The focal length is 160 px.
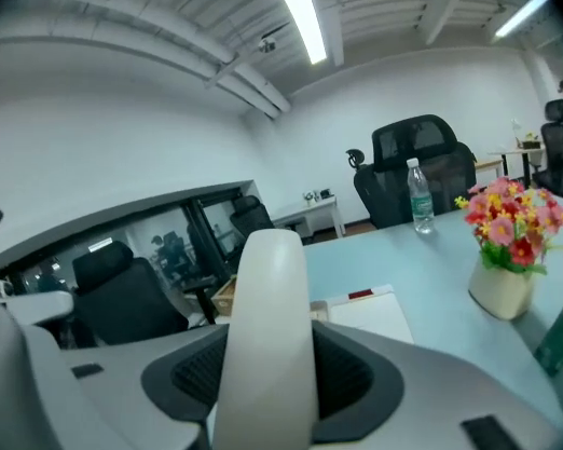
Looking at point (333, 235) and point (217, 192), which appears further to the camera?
point (333, 235)

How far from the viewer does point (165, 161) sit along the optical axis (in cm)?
120.7

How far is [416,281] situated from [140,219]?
179.6 cm

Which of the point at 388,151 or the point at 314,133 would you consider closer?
the point at 388,151

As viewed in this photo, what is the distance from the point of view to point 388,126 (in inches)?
21.17

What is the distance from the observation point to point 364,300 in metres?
0.218

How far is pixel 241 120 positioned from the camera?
8.684 feet

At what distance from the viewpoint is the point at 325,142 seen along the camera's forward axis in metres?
2.651

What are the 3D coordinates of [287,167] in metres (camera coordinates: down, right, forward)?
(-1.052, 0.113, 2.943)

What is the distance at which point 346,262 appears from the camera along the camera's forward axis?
0.469 metres

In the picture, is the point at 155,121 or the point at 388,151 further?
the point at 155,121

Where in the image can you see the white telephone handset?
(263,364)

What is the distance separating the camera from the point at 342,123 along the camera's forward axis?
2463mm

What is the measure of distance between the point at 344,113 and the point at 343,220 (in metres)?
1.853

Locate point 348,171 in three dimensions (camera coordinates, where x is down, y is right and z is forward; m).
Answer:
(-0.929, 1.147, 2.651)

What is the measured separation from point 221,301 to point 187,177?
50.00 inches

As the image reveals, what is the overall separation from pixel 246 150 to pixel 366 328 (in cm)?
274.4

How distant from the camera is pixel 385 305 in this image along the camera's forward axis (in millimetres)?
195
